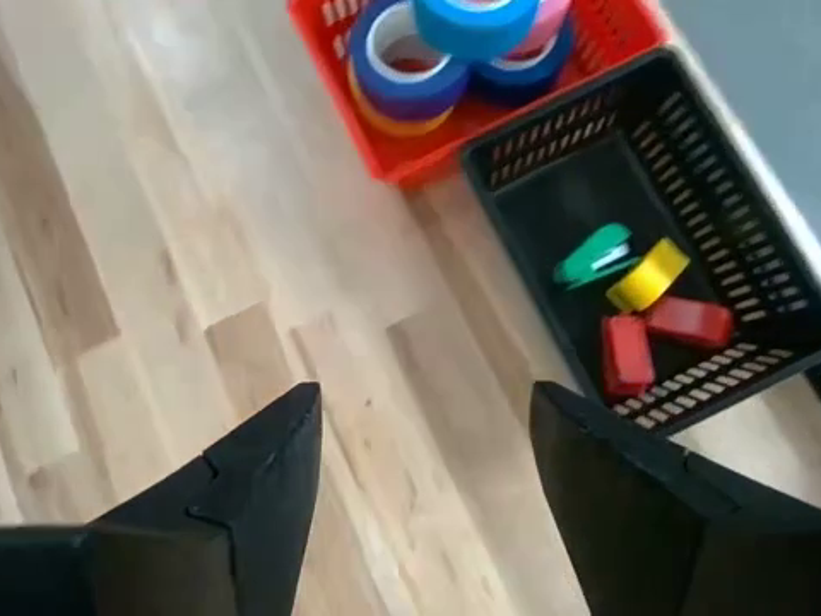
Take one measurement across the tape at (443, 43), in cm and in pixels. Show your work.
Real span ~ 5.2 cm
Opposite edges: (418, 31), (529, 31)
Apparent span = 529 - 418 = 111 px
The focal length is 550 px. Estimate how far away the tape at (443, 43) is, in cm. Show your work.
Distance from the camera = focal length * real span / apparent span = 550 * 5.2 / 111 = 25.8 cm
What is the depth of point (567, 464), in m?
0.088
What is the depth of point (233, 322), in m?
0.309
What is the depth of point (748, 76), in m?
1.191
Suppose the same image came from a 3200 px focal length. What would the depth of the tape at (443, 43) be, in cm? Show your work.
Distance from the camera = focal length * real span / apparent span = 3200 * 5.2 / 111 = 149.9 cm
